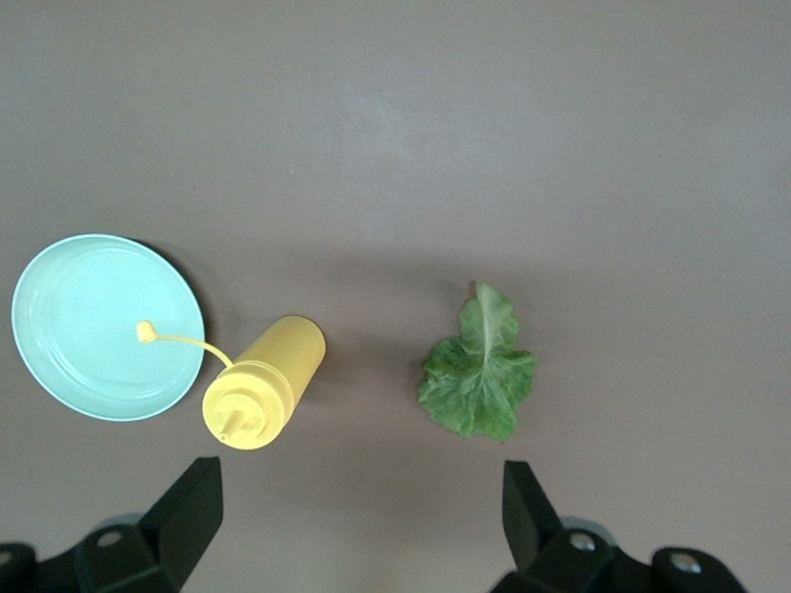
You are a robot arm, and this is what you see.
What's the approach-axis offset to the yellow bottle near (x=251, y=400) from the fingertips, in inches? 6.7
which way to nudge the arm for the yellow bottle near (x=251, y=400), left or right left
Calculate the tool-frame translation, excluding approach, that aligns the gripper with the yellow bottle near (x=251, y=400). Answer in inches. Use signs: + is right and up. -3.6, -1.3
